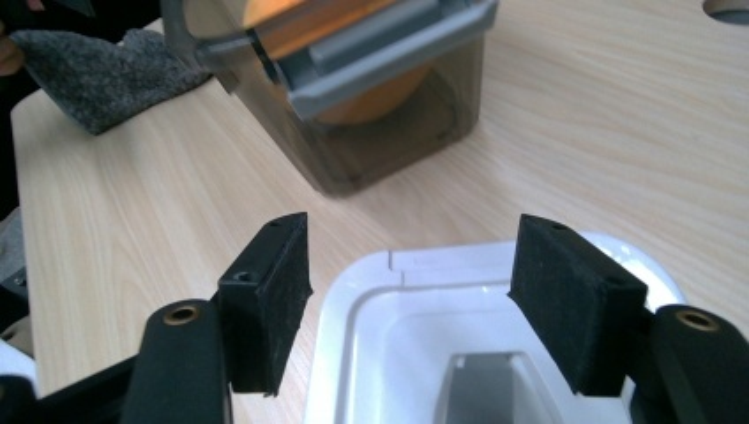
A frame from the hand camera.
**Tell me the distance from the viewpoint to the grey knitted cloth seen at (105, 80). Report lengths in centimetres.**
~37.0 centimetres.

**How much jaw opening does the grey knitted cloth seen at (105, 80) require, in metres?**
~0.079 metres.

